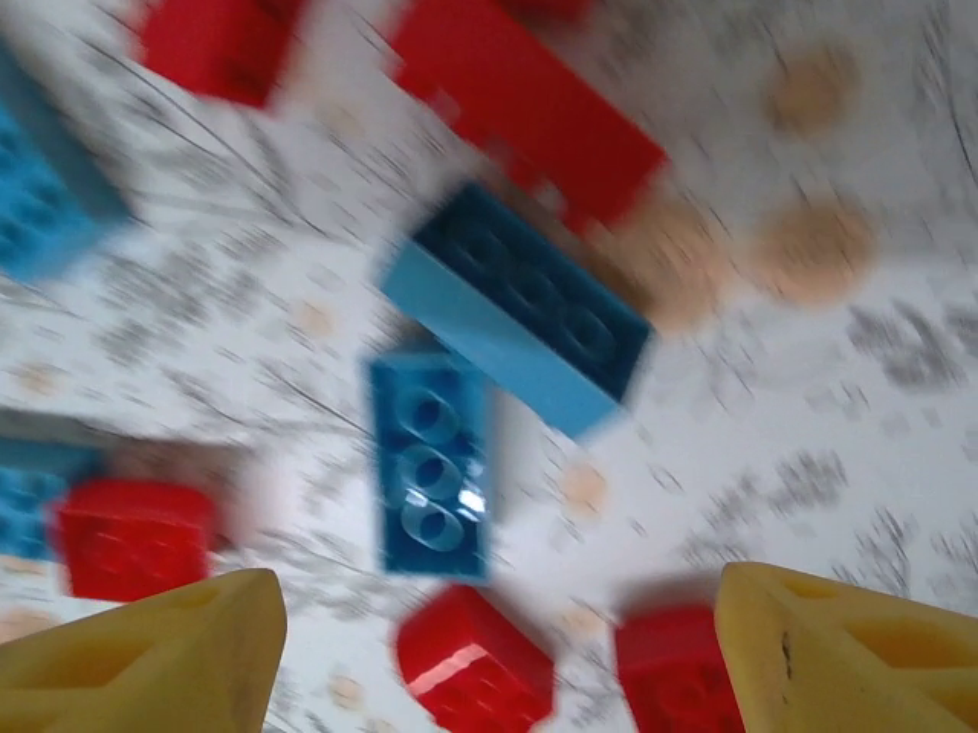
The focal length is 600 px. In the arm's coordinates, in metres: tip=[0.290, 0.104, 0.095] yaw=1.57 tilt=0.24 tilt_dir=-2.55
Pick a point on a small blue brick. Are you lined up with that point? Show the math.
Small blue brick: pixel (431, 466)
Spot straight below the gripper: (535, 420)
Error right in the image ~ -0.026 m
Error up in the image ~ -0.007 m
Image right, in the arm's axes = (cos(yaw), sin(yaw)) = (cos(1.57), sin(1.57)) = (0.001, 1.000)
Image up, in the arm's axes = (-sin(yaw), cos(yaw)) = (-1.000, 0.001)
Move = error right * image right + error up * image up = -0.026 * (0.001, 1.000) + (-0.007) * (-1.000, 0.001) = (0.007, -0.026) m
Goal = tip + move = (0.290, 0.104) + (0.007, -0.026) = (0.297, 0.078) m
Distance to move = sqrt(0.007**2 + (-0.026)**2) = 0.027 m
Lined up (within 0.02 m)? 0.027 >= 0.02, so no
